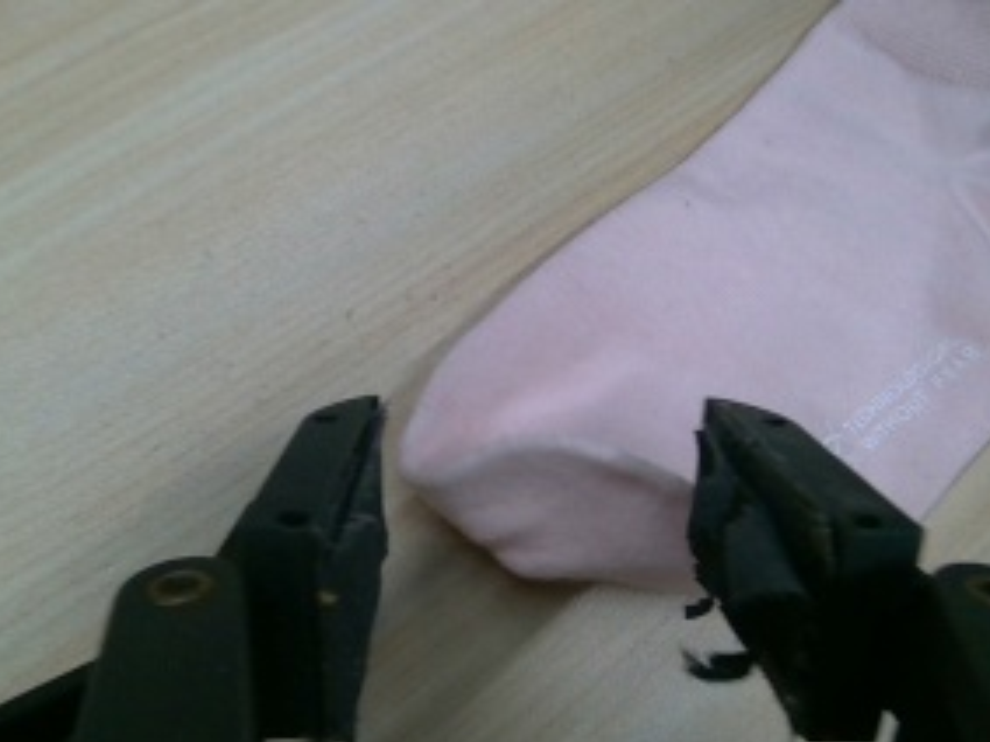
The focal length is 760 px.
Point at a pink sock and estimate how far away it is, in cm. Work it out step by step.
Position in the image: (911, 232)
Edges: (684, 164), (956, 474)
Span in pixels = sqrt((956 - 684)**2 + (474 - 164)**2) = 412 px
Physical span ~ 8.2 cm
Depth = focal length * physical span / span in pixels = 760 * 8.2 / 412 = 15.1 cm
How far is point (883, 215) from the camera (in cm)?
15.7
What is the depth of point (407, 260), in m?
0.139
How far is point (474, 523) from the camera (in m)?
0.111
